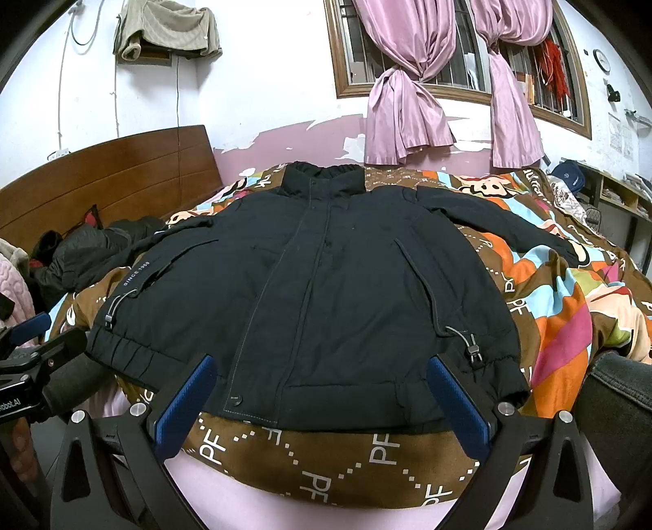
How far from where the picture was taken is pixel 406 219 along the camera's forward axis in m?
0.428

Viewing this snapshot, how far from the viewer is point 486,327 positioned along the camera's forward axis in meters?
0.208

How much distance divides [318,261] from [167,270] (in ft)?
0.687

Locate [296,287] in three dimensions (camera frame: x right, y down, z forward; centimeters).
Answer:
(-3.2, 0.3, 30.3)

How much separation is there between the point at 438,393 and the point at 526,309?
22.4 cm

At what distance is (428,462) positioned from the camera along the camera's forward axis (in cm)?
15.7

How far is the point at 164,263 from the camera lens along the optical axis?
0.946 feet

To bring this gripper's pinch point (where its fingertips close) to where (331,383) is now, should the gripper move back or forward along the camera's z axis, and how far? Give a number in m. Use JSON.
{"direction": "forward", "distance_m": 0.069}

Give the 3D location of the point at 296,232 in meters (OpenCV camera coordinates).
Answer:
(-0.048, -0.095, 0.454)

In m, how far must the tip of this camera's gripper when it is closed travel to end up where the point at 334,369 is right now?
0.086

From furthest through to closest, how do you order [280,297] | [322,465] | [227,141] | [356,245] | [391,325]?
[227,141] → [356,245] → [280,297] → [391,325] → [322,465]

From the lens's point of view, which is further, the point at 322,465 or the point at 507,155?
the point at 507,155

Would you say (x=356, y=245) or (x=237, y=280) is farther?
(x=356, y=245)

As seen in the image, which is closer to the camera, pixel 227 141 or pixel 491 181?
pixel 491 181

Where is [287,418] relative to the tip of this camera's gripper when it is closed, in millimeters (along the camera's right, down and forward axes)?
(-30, 74, 56)

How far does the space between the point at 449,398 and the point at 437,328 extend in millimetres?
160

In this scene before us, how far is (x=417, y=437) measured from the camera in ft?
0.574

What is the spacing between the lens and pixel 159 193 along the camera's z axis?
98.3 cm

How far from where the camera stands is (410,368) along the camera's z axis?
0.195 meters

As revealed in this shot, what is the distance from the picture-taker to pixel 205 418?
0.676ft

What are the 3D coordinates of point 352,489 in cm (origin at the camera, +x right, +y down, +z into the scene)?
(2.4, 16.7, 15.2)

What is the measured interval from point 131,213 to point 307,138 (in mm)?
1026

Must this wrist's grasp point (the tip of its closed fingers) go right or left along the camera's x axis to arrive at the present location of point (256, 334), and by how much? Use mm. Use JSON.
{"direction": "left", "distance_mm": 68}

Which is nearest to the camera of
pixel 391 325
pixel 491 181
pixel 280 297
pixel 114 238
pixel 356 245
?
pixel 391 325

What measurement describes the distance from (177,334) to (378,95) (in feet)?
4.539

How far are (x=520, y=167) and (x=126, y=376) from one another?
1.698 metres

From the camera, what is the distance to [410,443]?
0.173 metres
